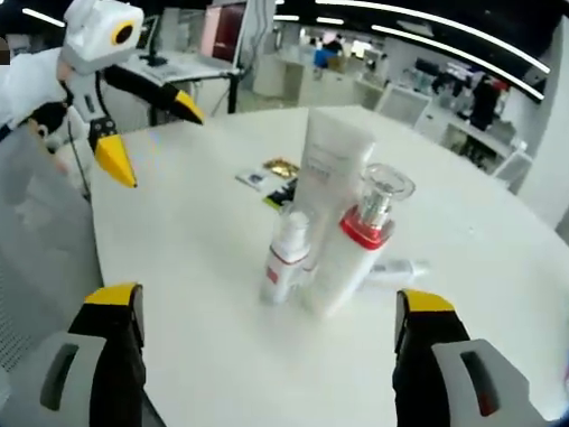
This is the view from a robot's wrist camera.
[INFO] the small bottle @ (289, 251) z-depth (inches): 7
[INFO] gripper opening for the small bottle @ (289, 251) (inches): 1
